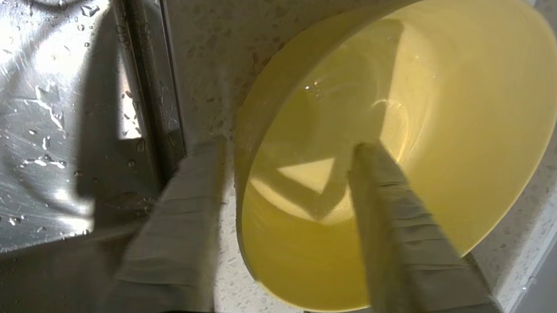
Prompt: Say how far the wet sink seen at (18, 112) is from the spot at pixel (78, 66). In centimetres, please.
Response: 6.8

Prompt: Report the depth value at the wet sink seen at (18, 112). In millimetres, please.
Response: 290

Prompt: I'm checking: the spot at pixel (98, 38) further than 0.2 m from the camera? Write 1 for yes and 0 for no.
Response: 1

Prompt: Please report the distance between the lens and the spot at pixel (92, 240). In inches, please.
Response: 13.8

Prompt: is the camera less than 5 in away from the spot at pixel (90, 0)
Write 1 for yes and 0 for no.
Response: 0

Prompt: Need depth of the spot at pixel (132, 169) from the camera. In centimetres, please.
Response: 34.3

